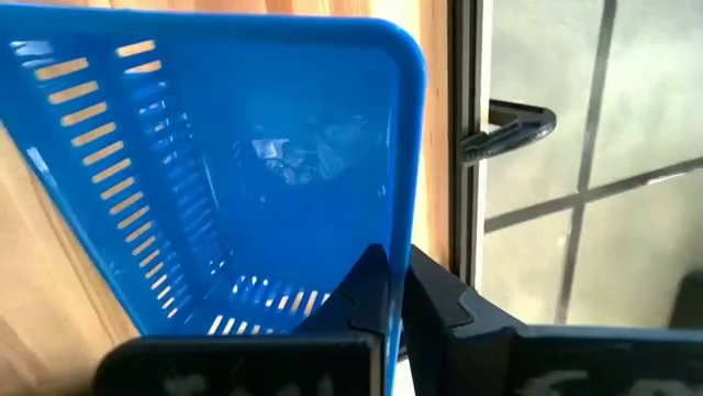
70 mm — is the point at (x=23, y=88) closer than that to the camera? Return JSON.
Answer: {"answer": false}
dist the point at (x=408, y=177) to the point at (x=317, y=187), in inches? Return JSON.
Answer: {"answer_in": 3.9}
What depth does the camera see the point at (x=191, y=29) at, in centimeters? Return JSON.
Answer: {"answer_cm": 7.1}
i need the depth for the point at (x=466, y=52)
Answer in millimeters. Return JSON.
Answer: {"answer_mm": 286}
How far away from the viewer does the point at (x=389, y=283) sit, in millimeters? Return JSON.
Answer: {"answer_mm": 89}
